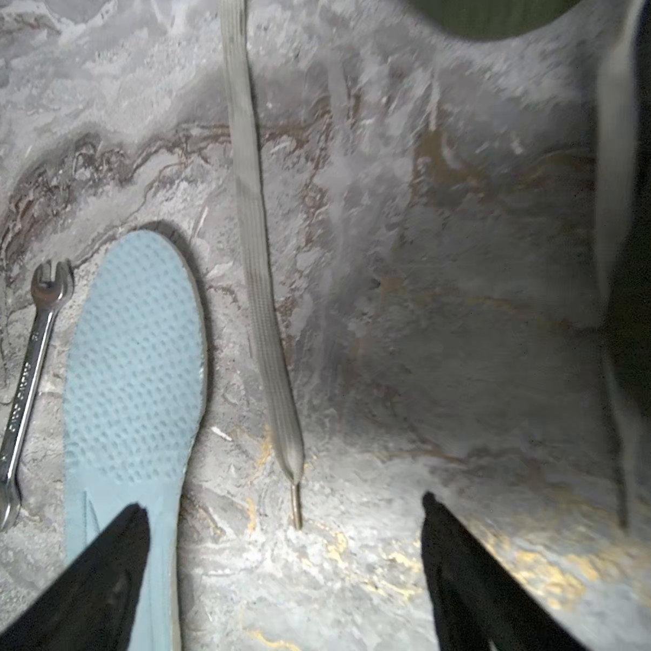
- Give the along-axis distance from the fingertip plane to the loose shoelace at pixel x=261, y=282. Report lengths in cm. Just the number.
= 9
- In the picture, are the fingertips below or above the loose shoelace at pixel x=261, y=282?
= below
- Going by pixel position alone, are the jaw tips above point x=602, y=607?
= yes
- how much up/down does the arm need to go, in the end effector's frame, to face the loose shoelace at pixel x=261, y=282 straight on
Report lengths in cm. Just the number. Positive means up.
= +3
